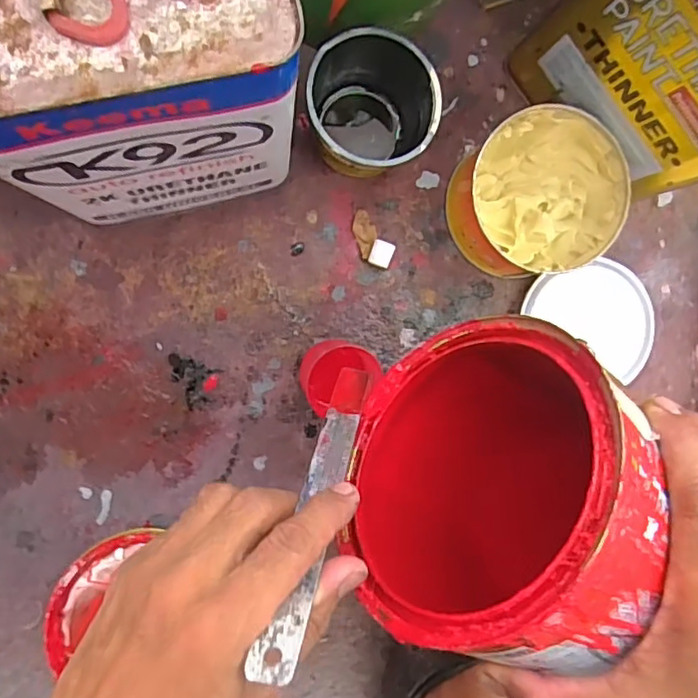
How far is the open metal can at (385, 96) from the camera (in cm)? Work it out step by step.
Endpoints: (373, 27), (373, 176)
True span: about 11.5 cm
Apparent span = 176 - 27 = 149 px
Focal length: about 580 px
Distance from the camera = focal length * true span / apparent span = 580 * 11.5 / 149 = 44.8 cm
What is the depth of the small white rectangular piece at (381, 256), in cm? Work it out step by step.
Endpoints: (386, 241), (376, 267)
True span: about 2.3 cm
Apparent span = sqrt((386 - 376)^2 + (267 - 241)^2) = 28 px
Distance from the camera = focal length * true span / apparent span = 580 * 2.3 / 28 = 47.6 cm
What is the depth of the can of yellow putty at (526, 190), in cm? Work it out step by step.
Endpoints: (447, 192), (631, 192)
True span: about 15.0 cm
Apparent span = 631 - 447 = 184 px
Distance from the camera = focal length * true span / apparent span = 580 * 15.0 / 184 = 47.3 cm
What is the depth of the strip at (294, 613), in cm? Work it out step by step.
Endpoints: (354, 369), (264, 685)
True span: about 17.0 cm
Apparent span = sqrt((354 - 264)^2 + (685 - 369)^2) = 329 px
Distance from the camera = focal length * true span / apparent span = 580 * 17.0 / 329 = 30.0 cm
